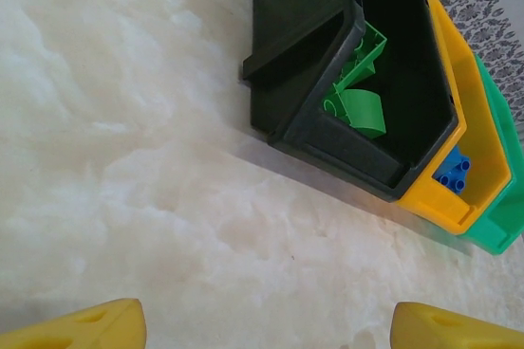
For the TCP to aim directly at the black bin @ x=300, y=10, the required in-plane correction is 1.7 cm right and 6.7 cm up.
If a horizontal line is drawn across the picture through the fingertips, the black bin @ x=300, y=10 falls above it.
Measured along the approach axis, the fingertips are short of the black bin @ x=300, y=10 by 15.5 cm.
